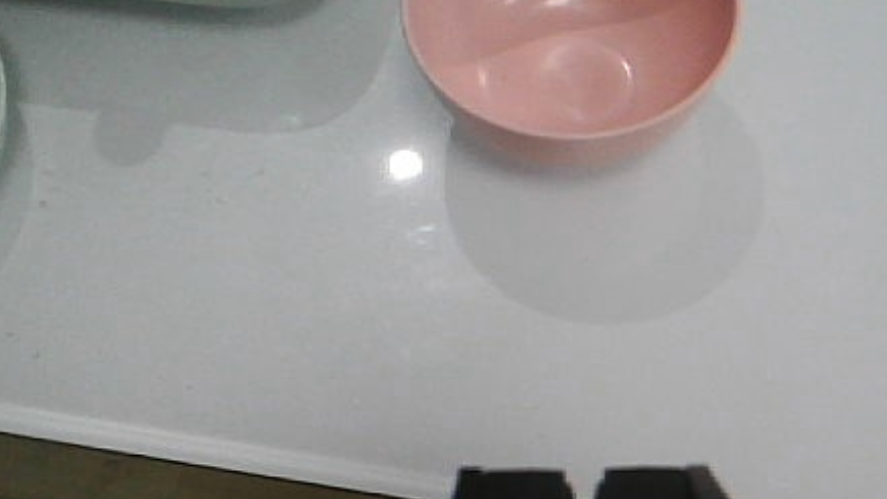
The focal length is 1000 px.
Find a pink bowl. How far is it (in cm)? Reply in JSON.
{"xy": [567, 3], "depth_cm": 45.1}
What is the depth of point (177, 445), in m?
0.38
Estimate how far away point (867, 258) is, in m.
0.41
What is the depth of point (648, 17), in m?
0.45
